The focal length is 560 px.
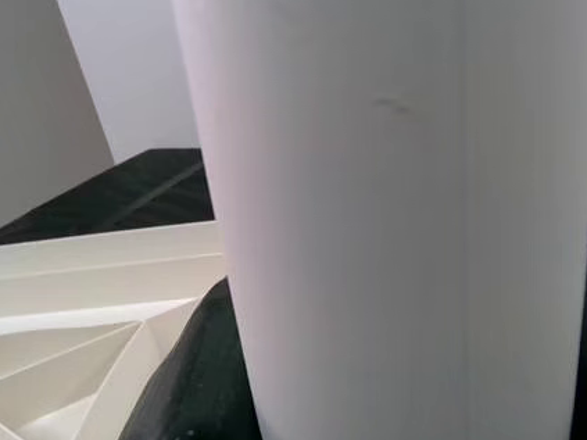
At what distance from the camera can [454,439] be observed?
54mm

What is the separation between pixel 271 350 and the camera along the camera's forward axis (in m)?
0.058

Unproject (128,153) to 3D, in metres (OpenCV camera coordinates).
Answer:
(-0.255, -0.104, 0.893)

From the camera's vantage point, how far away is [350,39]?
52 mm

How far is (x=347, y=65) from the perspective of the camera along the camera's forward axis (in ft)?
0.172

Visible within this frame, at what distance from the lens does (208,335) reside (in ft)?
0.223

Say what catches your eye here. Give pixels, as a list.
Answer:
- leg (404, 220)

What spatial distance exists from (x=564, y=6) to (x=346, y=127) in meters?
0.026

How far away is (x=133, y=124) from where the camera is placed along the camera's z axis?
2.852 ft

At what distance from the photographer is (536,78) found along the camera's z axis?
0.180 feet

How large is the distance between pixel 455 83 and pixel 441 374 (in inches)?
1.11

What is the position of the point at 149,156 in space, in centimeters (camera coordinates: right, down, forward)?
(-22.4, -10.0, 89.5)

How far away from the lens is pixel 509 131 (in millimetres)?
55

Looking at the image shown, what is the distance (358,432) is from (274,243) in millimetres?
21

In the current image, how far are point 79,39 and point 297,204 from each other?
0.899 metres
